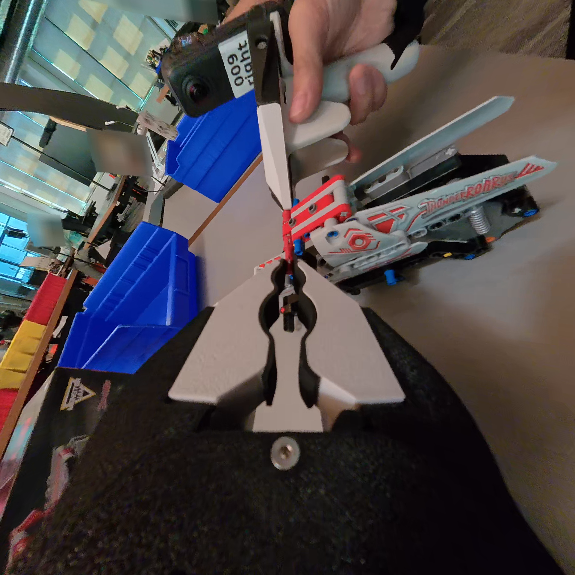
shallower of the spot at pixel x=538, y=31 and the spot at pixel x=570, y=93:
the spot at pixel x=570, y=93
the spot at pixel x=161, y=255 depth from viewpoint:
44.7 centimetres
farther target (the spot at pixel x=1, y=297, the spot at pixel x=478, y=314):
the spot at pixel x=1, y=297
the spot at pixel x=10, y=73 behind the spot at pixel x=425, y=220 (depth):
445.4 centimetres
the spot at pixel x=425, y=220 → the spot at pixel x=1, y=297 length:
744.9 centimetres
